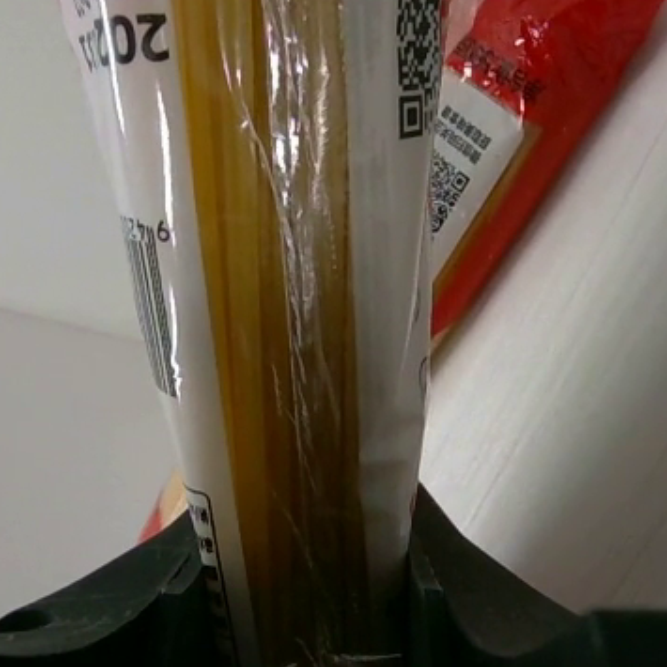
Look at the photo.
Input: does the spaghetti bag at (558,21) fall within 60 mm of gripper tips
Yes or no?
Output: no
